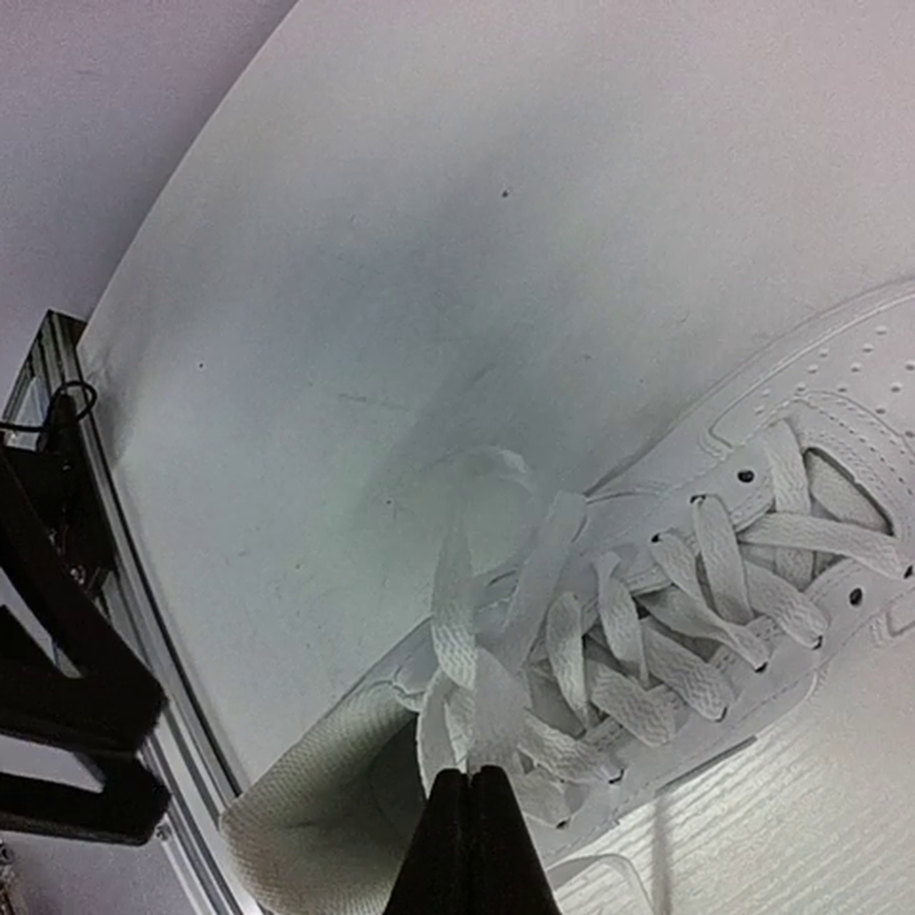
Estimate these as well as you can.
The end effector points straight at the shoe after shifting nine centimetres to the right and three centimetres up.
